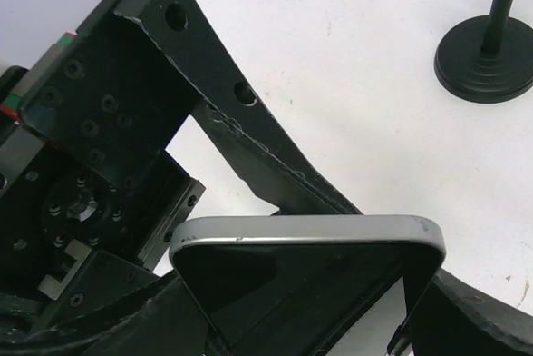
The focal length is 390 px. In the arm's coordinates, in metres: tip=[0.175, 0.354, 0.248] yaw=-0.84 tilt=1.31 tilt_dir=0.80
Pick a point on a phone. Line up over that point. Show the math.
Phone: at (291, 277)
Where the gripper would land: (366, 329)
Gap right in the image ≈ 0.007 m (measured in the arm's xy plane; from this camera angle, the point appears left of the landing spot)
Gap up in the image ≈ -0.018 m (measured in the arm's xy plane; from this camera angle, the point appears above the landing spot)
Image right, in the arm's axes = (cos(yaw), sin(yaw)) = (cos(-0.84), sin(-0.84)) = (0.667, -0.745)
Image up, in the arm's axes = (-sin(yaw), cos(yaw)) = (0.745, 0.667)
Move = gap right × image right + gap up × image up = 0.007 × (0.667, -0.745) + (-0.018) × (0.745, 0.667) = (-0.009, -0.017) m
Goal = tip + move = (0.175, 0.354) + (-0.009, -0.017) = (0.166, 0.337) m
Distance to move = √((-0.009)² + (-0.017)²) = 0.019 m
Lined up before the move (within 0.02 m)? 0.019 < 0.02, so yes
